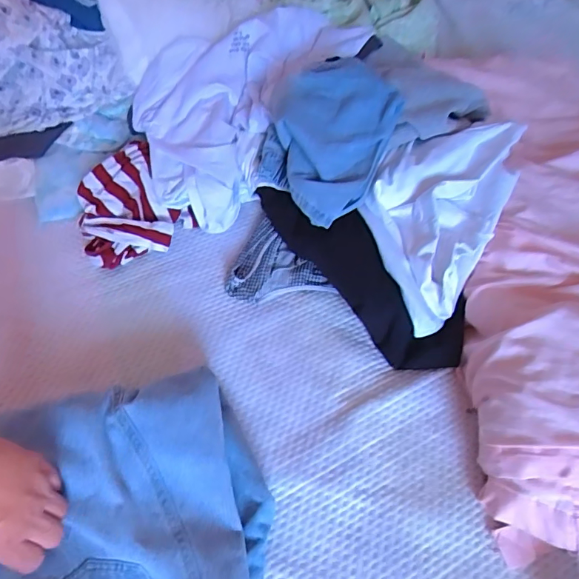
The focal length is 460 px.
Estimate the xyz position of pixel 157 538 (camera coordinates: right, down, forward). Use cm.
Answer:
(-12.4, 23.3, 43.3)

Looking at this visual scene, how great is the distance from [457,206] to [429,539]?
1.371 ft

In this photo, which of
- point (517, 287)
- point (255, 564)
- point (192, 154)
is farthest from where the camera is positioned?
point (192, 154)

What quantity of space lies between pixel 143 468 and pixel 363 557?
0.817ft

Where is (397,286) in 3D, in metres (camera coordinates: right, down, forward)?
(0.141, -0.004, 0.604)

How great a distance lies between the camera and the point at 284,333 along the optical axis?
635mm

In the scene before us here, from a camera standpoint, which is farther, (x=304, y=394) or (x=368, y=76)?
(x=368, y=76)

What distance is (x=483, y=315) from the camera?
1.951ft

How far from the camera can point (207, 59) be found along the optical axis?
0.824 meters

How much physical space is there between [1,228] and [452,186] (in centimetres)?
70.0

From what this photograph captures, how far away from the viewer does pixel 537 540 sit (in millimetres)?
501

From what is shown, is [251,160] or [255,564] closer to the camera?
[255,564]

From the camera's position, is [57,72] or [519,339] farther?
[57,72]

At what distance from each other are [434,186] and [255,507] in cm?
45.5

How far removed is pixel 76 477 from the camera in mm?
463

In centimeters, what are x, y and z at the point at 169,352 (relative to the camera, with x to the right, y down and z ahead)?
(-16.0, 8.4, 61.7)

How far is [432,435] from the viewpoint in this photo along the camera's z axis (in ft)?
1.852

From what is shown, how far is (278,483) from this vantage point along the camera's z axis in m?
0.520

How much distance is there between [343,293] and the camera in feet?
2.237

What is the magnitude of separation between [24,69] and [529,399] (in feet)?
2.991

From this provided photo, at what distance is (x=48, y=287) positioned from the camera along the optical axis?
687mm

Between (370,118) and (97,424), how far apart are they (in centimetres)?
51.9

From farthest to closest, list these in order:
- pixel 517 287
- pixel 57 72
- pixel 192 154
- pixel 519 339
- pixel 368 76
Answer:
pixel 57 72
pixel 192 154
pixel 368 76
pixel 517 287
pixel 519 339
